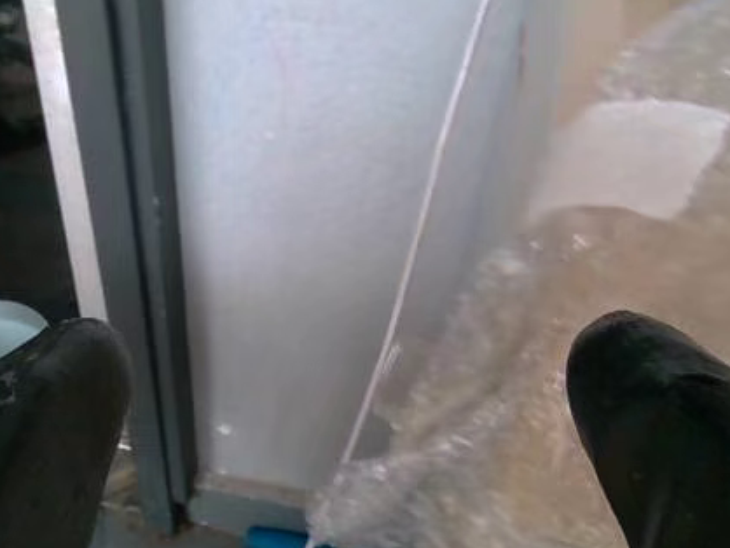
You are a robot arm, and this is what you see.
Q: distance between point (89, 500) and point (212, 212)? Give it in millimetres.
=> Around 731mm.
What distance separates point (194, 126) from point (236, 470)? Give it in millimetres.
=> Approximately 513mm.
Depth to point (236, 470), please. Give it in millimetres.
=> It's roughly 1005mm from the lens.
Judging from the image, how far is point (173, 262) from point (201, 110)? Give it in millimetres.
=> Close to 171mm.
